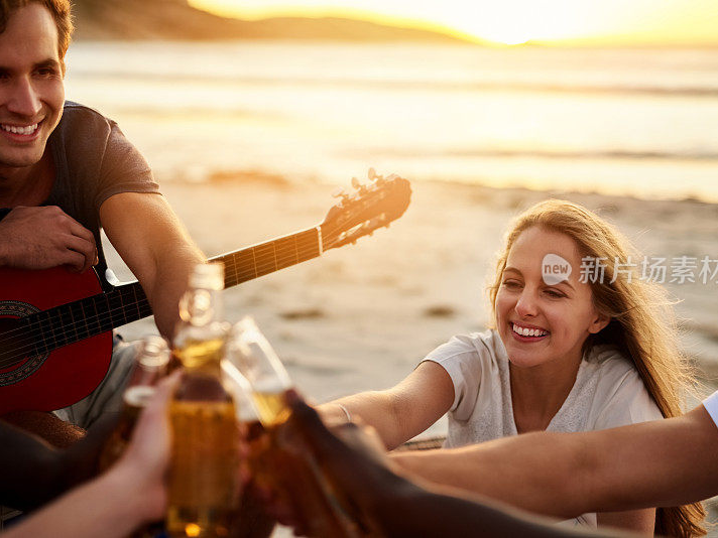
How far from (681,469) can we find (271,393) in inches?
48.9

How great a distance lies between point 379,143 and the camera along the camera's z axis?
44.8ft

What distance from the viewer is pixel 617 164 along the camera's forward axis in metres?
11.5

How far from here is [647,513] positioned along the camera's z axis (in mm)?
2319

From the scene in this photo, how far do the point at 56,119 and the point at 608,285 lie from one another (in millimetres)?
2016

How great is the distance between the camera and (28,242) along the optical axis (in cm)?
273

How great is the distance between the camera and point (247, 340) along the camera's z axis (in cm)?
139

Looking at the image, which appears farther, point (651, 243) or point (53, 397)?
point (651, 243)

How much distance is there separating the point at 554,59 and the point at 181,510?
23243 millimetres

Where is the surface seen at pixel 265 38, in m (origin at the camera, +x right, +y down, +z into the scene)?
(-4.14, -10.22, 35.77)

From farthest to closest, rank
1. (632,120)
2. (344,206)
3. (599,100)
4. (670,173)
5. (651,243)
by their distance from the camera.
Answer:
(599,100) > (632,120) > (670,173) > (651,243) > (344,206)

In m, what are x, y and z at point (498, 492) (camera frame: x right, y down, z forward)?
(0.32, 0.51, 1.84)

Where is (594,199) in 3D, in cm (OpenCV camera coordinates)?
(276, -81, 943)

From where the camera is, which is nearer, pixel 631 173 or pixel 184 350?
pixel 184 350

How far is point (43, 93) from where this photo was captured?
276 centimetres

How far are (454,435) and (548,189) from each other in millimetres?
7714

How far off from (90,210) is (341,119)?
43.7 ft

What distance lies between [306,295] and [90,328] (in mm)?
3536

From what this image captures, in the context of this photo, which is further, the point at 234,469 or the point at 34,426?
the point at 34,426

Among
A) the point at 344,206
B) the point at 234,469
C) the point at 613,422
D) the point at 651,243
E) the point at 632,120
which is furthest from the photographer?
the point at 632,120

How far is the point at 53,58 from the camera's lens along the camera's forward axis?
2.72 meters

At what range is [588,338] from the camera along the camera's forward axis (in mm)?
2923

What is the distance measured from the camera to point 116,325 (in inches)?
118
